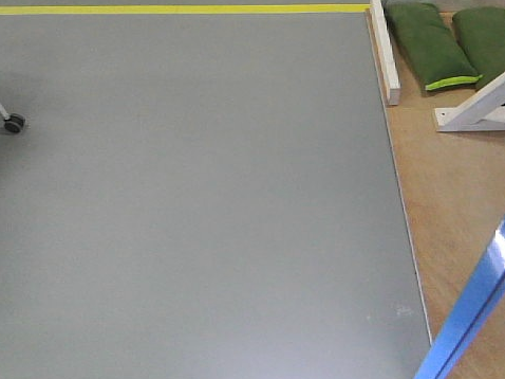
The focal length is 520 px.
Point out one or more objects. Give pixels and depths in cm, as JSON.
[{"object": "white edge rail", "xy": [446, 0], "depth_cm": 206.9}]
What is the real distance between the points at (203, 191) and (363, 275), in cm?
53.8
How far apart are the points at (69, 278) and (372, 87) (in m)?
1.14
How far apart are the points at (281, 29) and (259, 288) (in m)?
1.09
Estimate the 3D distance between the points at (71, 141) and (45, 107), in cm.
22.0
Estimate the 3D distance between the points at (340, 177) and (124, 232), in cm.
65.4
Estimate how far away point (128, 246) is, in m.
1.45
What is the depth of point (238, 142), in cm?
168.8
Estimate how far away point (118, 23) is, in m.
2.11
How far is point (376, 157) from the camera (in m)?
1.64
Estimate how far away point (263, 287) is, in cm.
135.6
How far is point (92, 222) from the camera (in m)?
1.51
